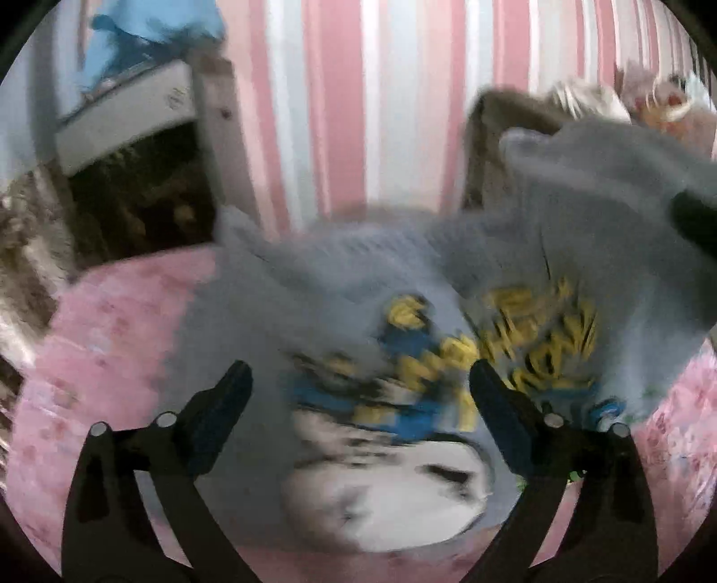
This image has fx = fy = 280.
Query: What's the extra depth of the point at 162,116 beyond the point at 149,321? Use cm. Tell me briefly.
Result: 6.4 cm behind.
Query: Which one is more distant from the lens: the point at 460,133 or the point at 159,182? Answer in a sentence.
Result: The point at 460,133 is further away.
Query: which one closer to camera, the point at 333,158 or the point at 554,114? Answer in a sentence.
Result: The point at 554,114 is in front.
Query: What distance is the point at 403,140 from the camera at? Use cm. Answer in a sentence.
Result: The camera is 70.6 cm from the point at 403,140.
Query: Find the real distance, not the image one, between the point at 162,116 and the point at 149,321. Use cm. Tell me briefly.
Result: Estimated: 33.3 cm.
